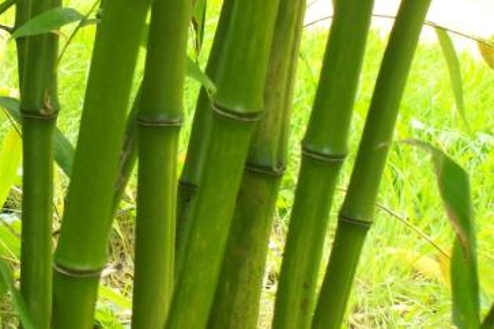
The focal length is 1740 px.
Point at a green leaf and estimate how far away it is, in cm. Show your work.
Pixel: (452, 68)
Endpoints: (440, 27), (466, 120)
Apparent size = sqrt((466 - 440)**2 + (120 - 27)**2) = 97 px
Real size ~ 7.6 cm
Depth = focal length * real size / apparent size = 1740 * 7.6 / 97 = 136.3 cm
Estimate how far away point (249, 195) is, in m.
1.24
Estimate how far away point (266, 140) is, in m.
1.23
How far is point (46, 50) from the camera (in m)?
1.26
